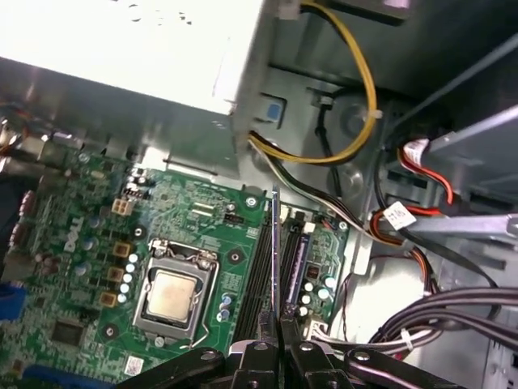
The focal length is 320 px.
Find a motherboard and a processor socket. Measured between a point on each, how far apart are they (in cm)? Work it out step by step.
Motherboard: pixel (137, 263), depth ≈ 23.7 cm
Processor socket: pixel (179, 283), depth ≈ 23.2 cm
Gap in the image plane ≈ 3.4 cm
Depth gap = 23.7 − 23.2 = 0.5 cm
Total distance = √(gap in the image plane² + depth gap²) = √(3.4² + 0.5²) = 3.4 cm
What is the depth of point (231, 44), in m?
0.108
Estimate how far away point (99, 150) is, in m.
0.249
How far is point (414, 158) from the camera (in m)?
0.196
